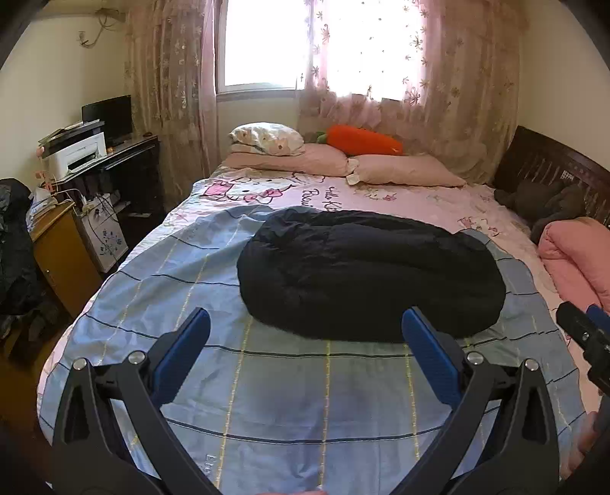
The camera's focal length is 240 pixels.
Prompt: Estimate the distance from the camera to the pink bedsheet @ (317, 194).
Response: 96.3 centimetres

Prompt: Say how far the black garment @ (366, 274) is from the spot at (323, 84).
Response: 129.5 centimetres

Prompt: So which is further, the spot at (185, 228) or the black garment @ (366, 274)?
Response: The spot at (185, 228)

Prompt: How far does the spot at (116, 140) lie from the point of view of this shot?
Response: 126.7 centimetres

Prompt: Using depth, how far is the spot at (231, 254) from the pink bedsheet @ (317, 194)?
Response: 50.6 centimetres

